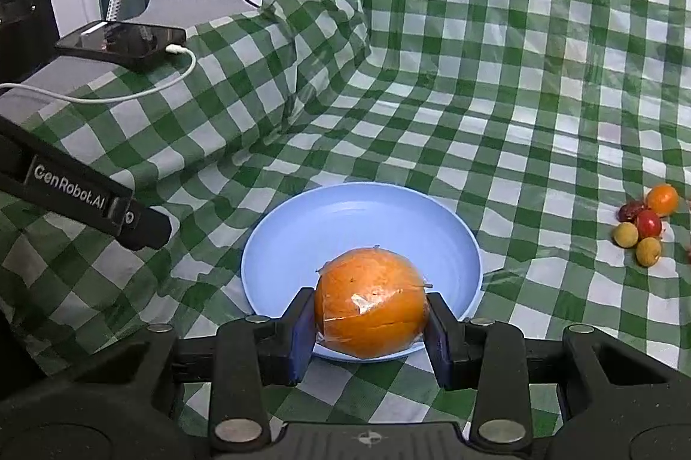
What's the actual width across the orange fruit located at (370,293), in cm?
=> Roughly 3.3 cm
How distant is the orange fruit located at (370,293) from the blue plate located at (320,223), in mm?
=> Roughly 294 mm
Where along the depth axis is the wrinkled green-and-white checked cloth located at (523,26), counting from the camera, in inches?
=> Roughly 22.9 in
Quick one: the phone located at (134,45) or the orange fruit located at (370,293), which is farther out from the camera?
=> The phone
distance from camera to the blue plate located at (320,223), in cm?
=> Roughly 41.6 cm
